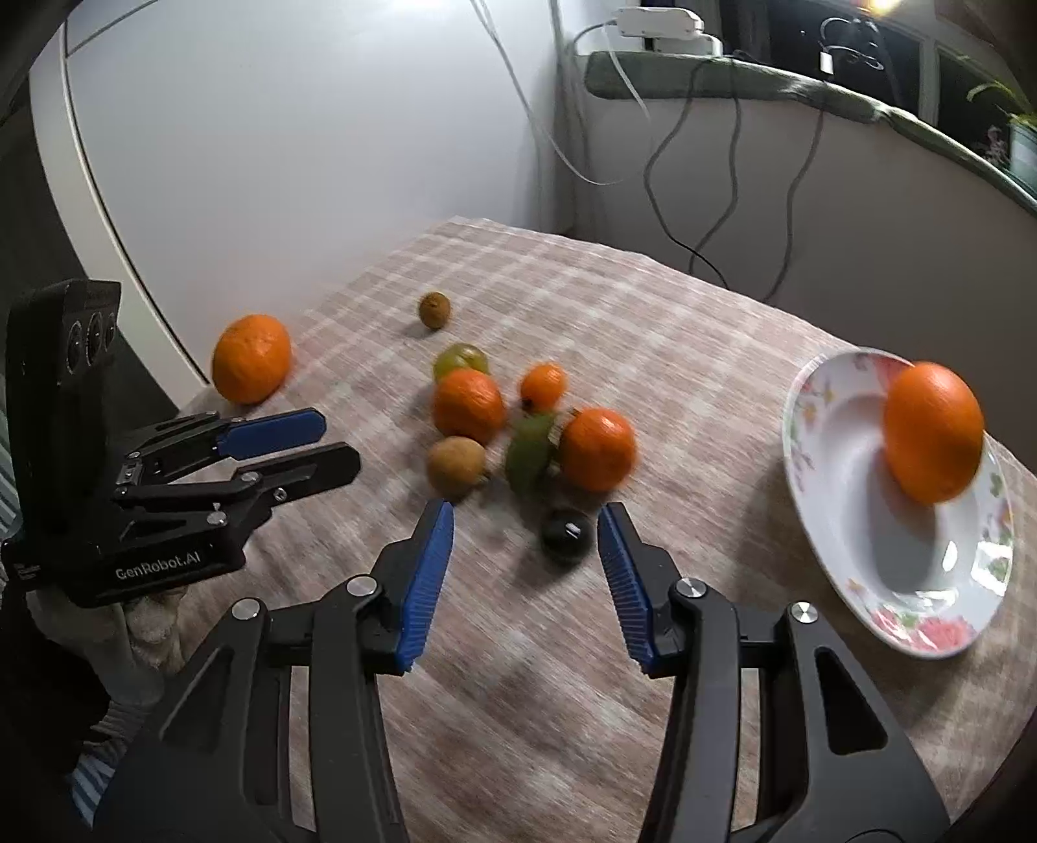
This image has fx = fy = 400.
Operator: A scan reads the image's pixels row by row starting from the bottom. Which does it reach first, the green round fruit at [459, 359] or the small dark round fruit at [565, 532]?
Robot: the small dark round fruit
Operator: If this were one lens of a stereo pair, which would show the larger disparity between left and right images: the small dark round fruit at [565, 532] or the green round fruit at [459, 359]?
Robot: the small dark round fruit
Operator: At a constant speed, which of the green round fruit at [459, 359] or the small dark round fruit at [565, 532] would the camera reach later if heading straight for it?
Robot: the green round fruit
